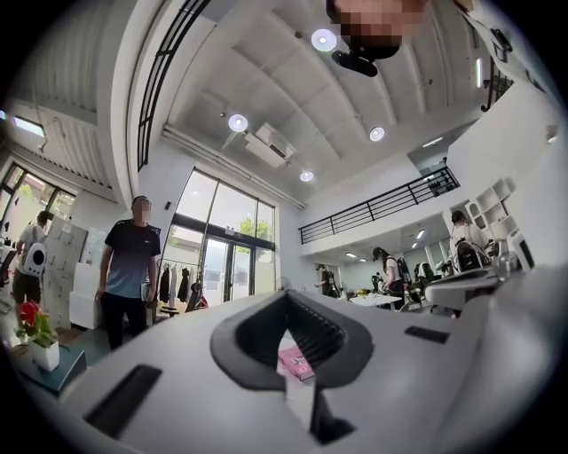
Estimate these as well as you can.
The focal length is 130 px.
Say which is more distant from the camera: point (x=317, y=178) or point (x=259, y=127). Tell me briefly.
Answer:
That would be point (x=317, y=178).
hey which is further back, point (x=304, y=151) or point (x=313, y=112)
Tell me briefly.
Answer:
Point (x=304, y=151) is further away.
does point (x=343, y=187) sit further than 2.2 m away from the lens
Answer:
Yes.
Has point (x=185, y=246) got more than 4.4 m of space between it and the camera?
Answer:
No.
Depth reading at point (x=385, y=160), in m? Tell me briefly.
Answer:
Close to 3.73 m.
